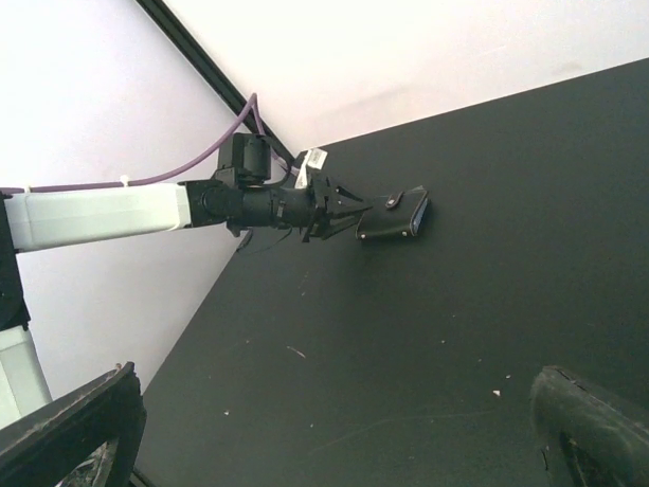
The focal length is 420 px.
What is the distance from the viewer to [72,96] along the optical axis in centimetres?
72.3

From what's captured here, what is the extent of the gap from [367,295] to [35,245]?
376 millimetres

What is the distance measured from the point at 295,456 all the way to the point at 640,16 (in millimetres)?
681

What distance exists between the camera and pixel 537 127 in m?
0.57

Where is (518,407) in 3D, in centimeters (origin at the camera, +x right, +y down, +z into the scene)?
(16.8, 14.2, 35.5)

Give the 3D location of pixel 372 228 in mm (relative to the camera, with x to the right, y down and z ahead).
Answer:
(70, -23, 612)

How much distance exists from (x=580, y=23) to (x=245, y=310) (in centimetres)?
65.0

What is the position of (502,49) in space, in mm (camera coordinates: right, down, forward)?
(271, -296, 627)

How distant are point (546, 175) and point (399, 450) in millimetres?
362

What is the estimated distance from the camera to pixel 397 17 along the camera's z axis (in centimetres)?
65.7

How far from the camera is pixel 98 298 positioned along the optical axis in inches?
29.58

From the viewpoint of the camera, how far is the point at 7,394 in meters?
0.37

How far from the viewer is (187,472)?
54.0 cm

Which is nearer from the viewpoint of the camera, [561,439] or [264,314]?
[561,439]

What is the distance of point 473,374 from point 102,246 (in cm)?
66.9

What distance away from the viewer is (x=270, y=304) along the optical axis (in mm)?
671

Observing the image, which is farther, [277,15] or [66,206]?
[277,15]

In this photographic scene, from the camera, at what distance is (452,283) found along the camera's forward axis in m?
0.48

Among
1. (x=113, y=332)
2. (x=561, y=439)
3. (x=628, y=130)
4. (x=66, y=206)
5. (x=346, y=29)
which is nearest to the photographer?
(x=561, y=439)

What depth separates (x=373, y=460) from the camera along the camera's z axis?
0.40m

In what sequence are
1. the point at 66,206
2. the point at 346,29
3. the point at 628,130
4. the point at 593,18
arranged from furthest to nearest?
the point at 346,29, the point at 593,18, the point at 628,130, the point at 66,206

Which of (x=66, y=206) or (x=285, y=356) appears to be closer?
(x=66, y=206)

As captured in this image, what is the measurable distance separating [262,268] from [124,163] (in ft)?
1.09
